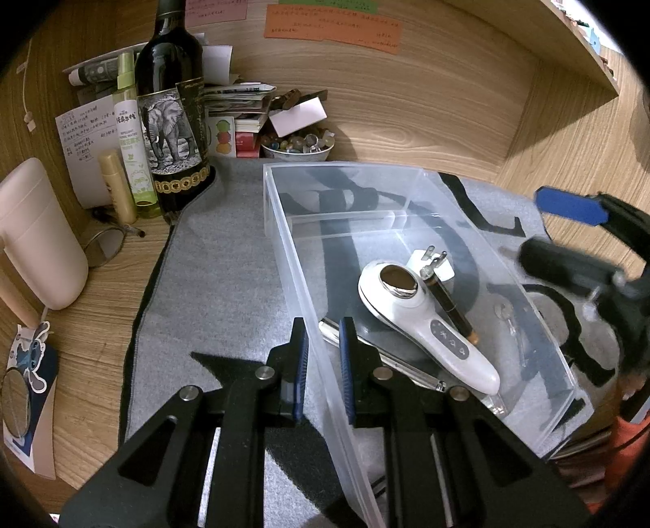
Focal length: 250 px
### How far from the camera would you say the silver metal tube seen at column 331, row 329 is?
Approx. 18.3 cm.

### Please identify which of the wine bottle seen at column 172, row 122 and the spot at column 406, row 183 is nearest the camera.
The wine bottle seen at column 172, row 122.

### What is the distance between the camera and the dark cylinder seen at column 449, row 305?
Approx. 17.6 cm.

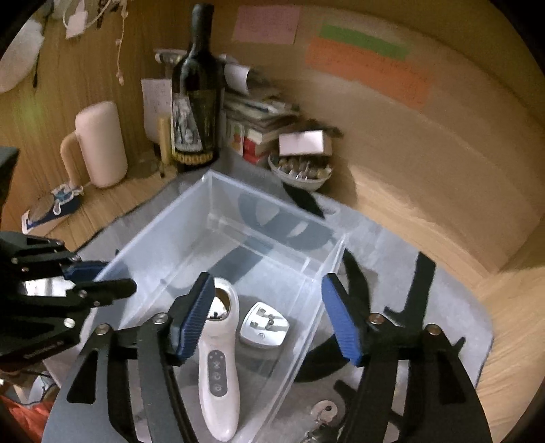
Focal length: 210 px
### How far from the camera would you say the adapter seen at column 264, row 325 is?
Approx. 16.9 cm.

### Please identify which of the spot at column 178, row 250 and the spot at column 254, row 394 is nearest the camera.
The spot at column 254, row 394.

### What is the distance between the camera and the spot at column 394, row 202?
Approx. 33.0 cm.

